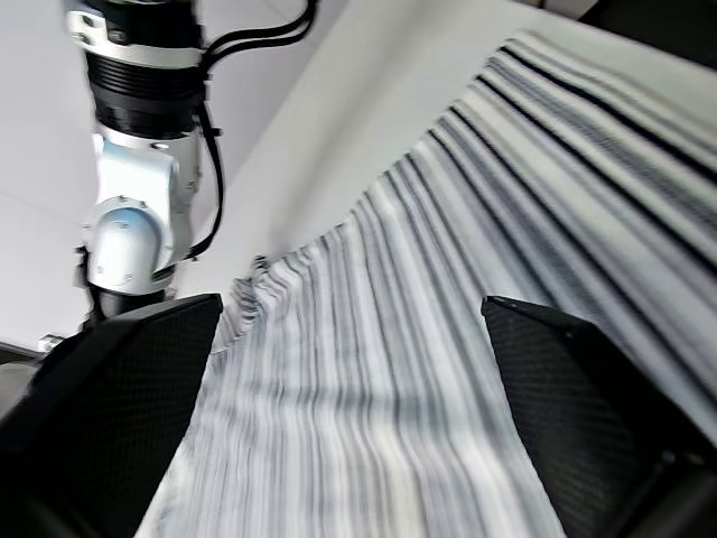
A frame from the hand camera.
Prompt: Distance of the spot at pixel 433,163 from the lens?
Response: 9.9in.

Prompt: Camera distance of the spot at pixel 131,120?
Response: 9.0in.

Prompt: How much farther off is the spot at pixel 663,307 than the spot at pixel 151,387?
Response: 2.1in.

